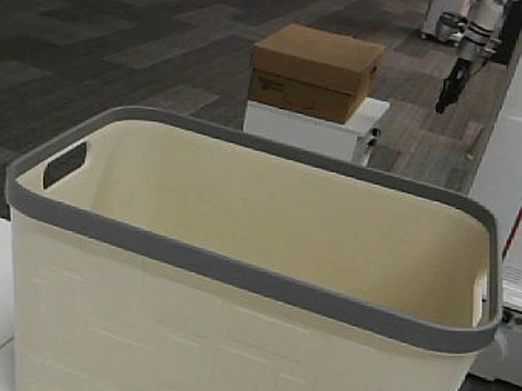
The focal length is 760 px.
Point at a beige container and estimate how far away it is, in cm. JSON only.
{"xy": [233, 274], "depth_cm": 48.4}
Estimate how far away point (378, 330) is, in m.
0.48
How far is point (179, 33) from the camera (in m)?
4.74
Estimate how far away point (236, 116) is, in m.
3.60
